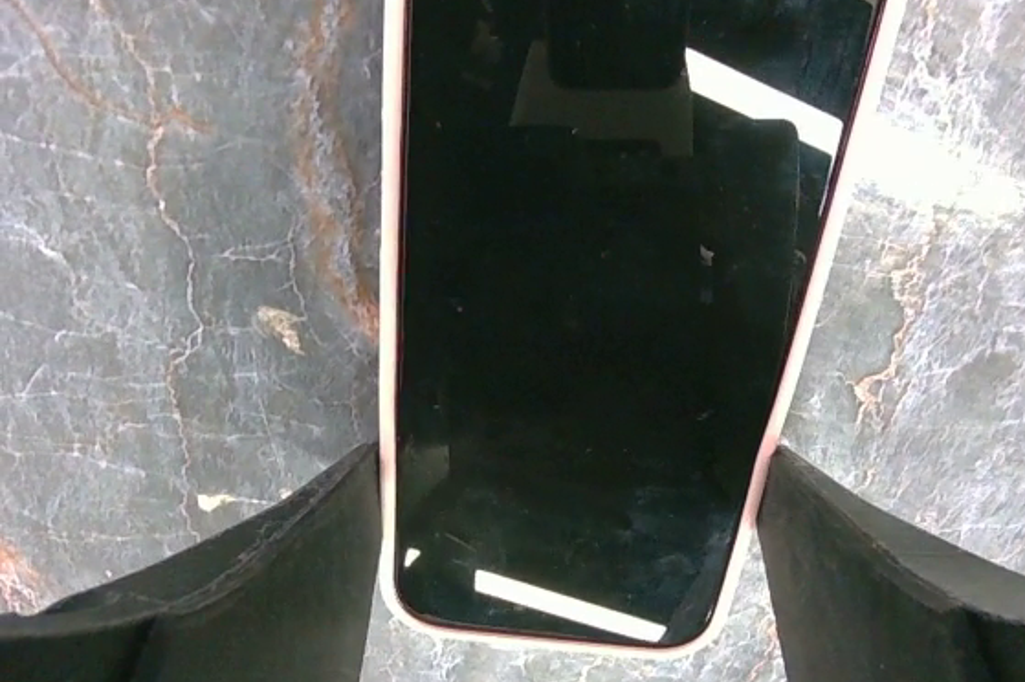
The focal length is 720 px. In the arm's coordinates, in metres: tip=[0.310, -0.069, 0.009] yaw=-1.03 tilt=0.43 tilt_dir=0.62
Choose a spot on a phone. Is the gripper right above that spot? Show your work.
Phone: pixel (622, 270)
Spot straight below the gripper: (574, 462)
Gap right in the image ≈ 0.009 m
Gap up in the image ≈ 0.045 m
Image right, in the arm's axes = (cos(yaw), sin(yaw)) = (cos(-1.03), sin(-1.03)) = (0.515, -0.857)
Image up, in the arm's axes = (-sin(yaw), cos(yaw)) = (0.857, 0.515)
Move = gap right * image right + gap up * image up = 0.009 * (0.515, -0.857) + 0.045 * (0.857, 0.515) = (0.043, 0.015) m
Goal = tip + move = (0.310, -0.069) + (0.043, 0.015) = (0.353, -0.054) m
Length of the move = sqrt(0.043^2 + 0.015^2) = 0.046 m
Lined up (within 0.02 m)? 0.046 >= 0.02, so no
